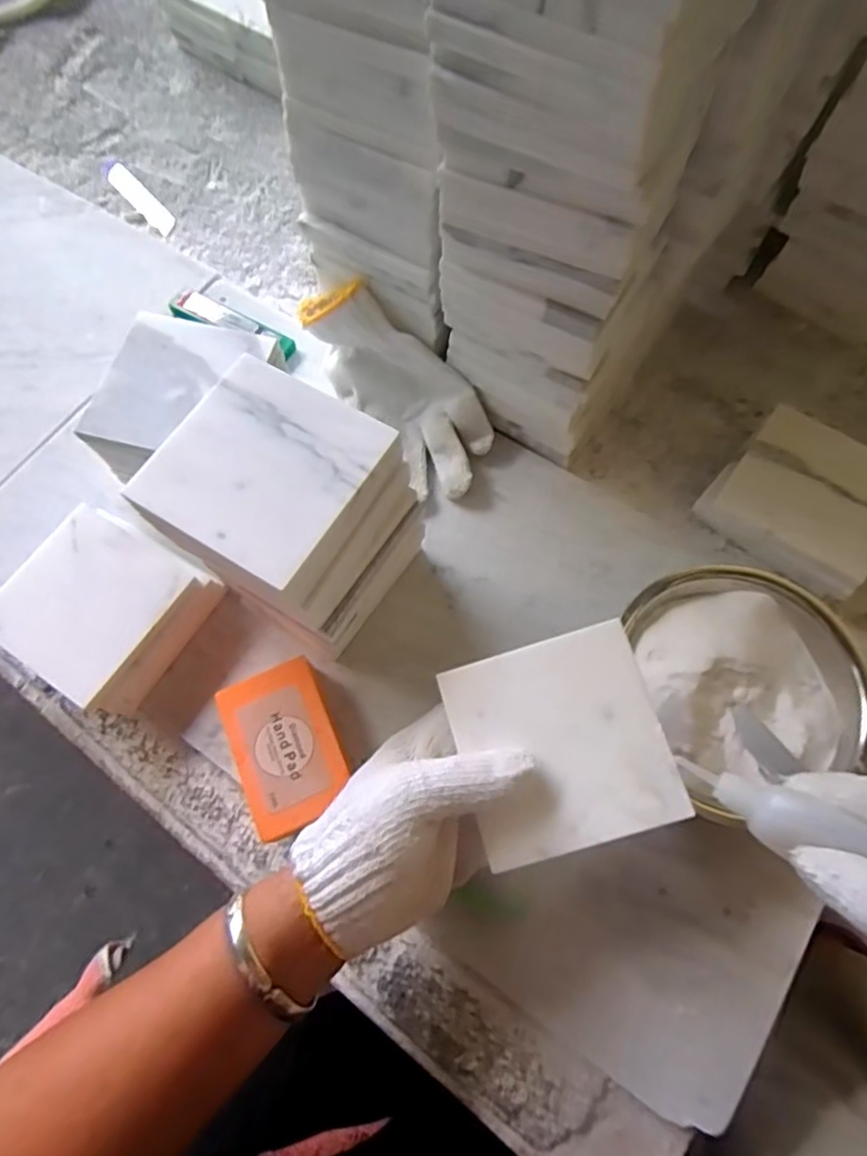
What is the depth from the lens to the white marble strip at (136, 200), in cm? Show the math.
Edges: (107, 167), (171, 232)
Physical size across the line of sight ≈ 8.8 cm
Size in pixels = √((171 - 107)² + (232 - 167)²) = 91 px
Focal length ≈ 640 px
Distance from the camera = focal length × physical size / size in pixels = 640 × 8.8 / 91 = 61.9 cm
